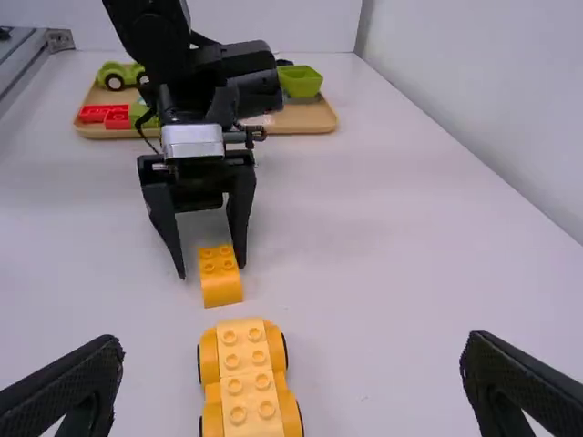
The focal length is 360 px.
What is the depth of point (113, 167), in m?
0.43
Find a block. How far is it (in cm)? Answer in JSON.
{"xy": [221, 286], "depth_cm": 28.8}
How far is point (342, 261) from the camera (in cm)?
34.5
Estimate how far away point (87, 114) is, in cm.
49.0
